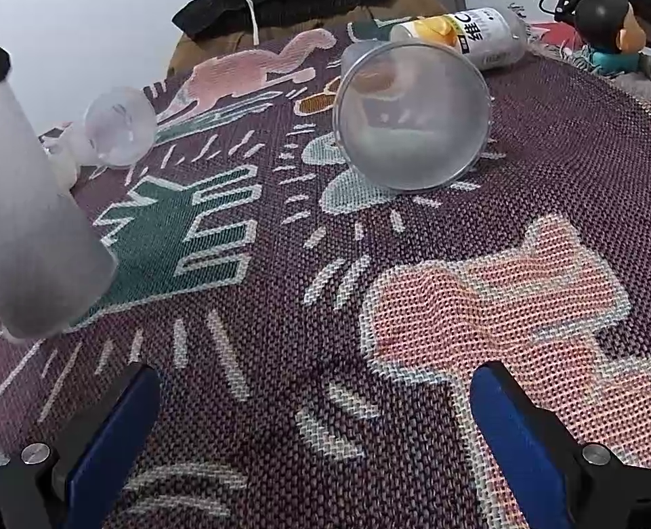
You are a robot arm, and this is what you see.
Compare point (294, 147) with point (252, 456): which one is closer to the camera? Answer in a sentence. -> Pretty sure it's point (252, 456).
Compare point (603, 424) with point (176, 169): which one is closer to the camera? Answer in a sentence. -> Pretty sure it's point (603, 424).
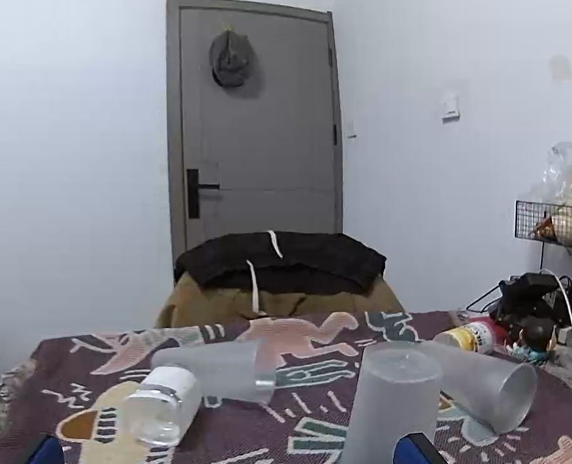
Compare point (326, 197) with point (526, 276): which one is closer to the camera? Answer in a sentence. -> Pretty sure it's point (526, 276).
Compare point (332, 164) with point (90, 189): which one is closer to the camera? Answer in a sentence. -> Pretty sure it's point (90, 189).
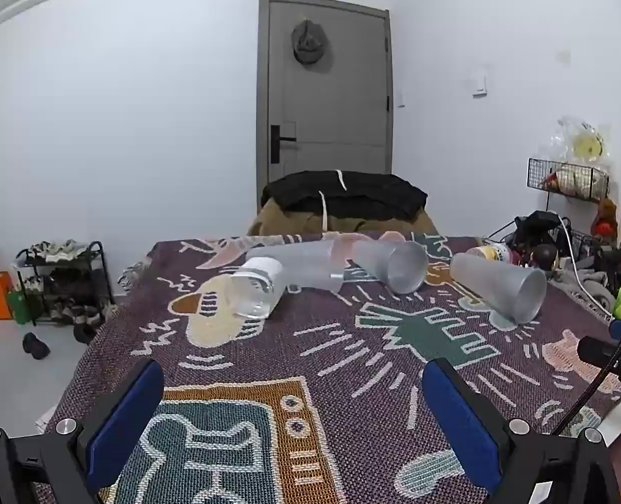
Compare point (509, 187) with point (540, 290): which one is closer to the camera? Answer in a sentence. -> Pretty sure it's point (540, 290).
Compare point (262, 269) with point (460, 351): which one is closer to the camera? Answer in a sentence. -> Pretty sure it's point (460, 351).
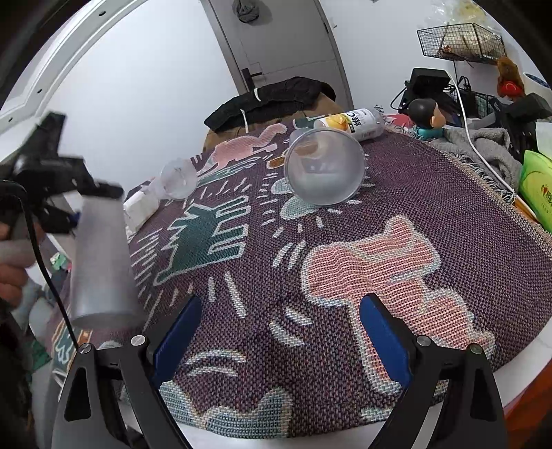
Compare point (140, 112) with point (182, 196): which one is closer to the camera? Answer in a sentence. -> Pretty sure it's point (182, 196).
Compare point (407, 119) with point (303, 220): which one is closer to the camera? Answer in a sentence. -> Pretty sure it's point (303, 220).
